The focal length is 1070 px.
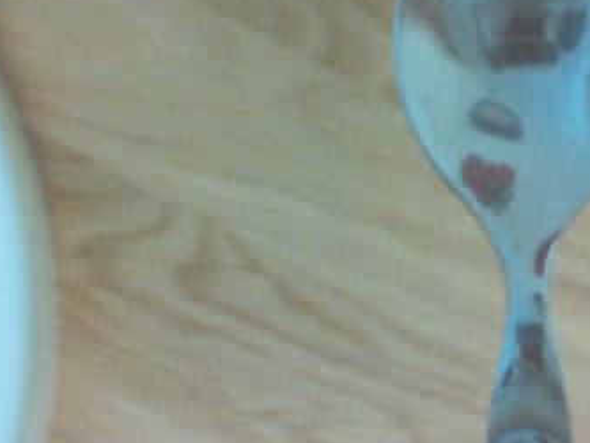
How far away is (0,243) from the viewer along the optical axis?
0.256 m

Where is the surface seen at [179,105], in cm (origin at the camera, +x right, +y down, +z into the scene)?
(-3.0, -3.0, 27.6)

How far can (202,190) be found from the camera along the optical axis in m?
0.276

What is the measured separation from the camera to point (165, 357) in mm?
278

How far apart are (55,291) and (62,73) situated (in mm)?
56

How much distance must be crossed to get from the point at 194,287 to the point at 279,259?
0.076 ft

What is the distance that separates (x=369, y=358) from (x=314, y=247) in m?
0.032

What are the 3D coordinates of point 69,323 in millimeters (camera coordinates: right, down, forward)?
(-58, 26, 277)

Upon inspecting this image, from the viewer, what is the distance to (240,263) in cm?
27.7

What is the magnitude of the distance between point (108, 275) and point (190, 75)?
5.6 cm

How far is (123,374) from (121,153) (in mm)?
57

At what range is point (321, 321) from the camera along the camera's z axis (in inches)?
10.95

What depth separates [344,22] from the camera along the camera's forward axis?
0.276 meters

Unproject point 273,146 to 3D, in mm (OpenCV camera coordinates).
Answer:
(-5, -19, 277)

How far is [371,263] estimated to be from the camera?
27.8 cm

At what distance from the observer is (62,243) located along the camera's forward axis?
27.6 centimetres

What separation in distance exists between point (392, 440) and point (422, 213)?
0.194ft

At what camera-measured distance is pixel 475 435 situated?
28.0cm
